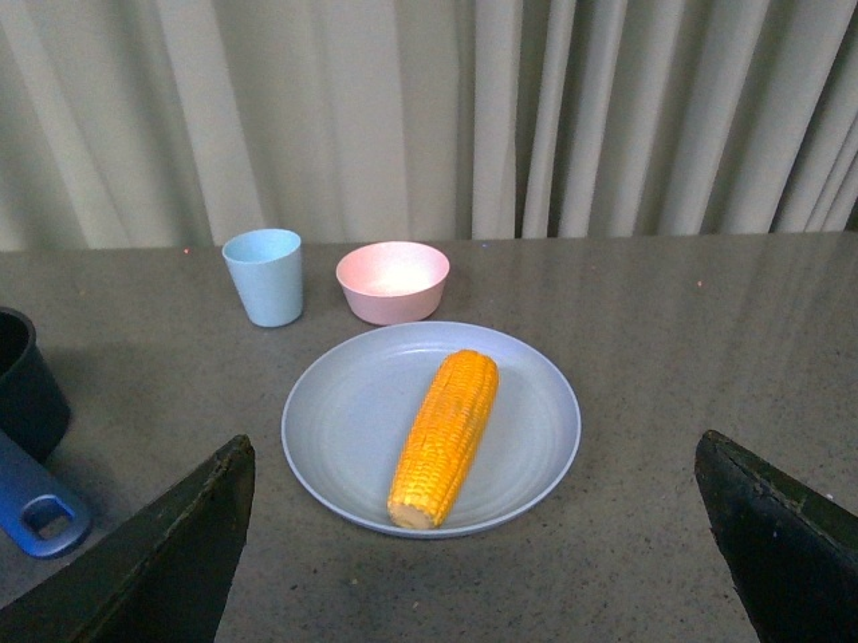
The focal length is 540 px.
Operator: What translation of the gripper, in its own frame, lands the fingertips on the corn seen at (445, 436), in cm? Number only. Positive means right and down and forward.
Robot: 0.2, 17.0, 19.5
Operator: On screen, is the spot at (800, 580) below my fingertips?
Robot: yes
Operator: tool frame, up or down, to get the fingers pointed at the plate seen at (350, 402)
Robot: down
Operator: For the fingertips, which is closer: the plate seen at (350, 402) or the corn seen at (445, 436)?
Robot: corn
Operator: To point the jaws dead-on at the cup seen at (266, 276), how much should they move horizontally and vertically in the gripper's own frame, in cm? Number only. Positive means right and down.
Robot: -16.4, 14.1
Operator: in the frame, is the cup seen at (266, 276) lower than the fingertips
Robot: no
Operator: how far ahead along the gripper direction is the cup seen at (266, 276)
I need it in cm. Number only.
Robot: 38.5
